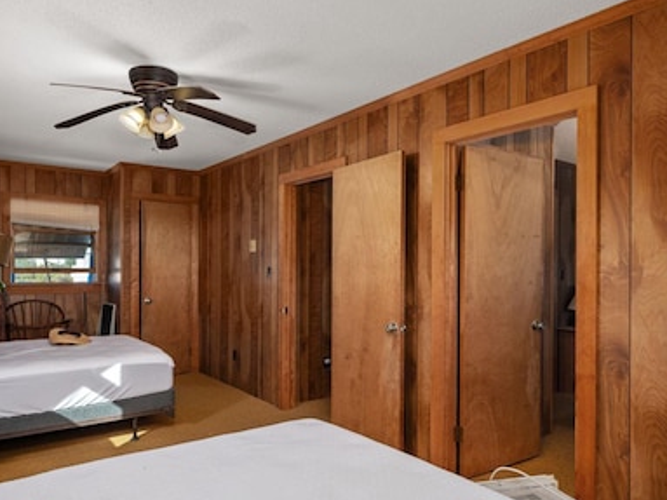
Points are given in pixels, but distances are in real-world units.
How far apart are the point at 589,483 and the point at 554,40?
2089mm

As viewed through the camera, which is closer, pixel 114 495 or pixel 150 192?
pixel 114 495

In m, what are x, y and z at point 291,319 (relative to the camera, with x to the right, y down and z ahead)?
(-0.38, 0.62, 4.39)

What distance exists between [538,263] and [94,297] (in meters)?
4.89

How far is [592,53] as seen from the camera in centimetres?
239

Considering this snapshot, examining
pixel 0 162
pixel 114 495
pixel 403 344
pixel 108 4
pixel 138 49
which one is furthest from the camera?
pixel 0 162

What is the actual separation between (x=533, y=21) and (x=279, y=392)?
3.40m

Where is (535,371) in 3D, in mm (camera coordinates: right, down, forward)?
(1358, 828, 3447)

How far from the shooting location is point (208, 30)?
7.80ft

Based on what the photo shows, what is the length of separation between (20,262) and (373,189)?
432 cm

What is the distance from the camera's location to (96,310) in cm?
582

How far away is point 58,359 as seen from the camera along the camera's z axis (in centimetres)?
342

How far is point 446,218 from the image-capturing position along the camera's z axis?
9.93 ft

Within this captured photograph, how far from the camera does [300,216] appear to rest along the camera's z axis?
468 cm

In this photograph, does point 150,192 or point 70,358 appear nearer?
point 70,358

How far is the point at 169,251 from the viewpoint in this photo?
5675 mm

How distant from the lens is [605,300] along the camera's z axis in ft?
7.65

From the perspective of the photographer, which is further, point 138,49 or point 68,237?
point 68,237

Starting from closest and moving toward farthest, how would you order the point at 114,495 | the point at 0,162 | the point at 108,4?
the point at 114,495 < the point at 108,4 < the point at 0,162

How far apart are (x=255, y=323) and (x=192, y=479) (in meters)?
3.40

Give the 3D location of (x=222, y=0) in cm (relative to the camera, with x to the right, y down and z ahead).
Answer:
(-48, -106, 212)

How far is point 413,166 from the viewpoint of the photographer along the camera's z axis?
3254 mm

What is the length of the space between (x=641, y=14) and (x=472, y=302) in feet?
5.41
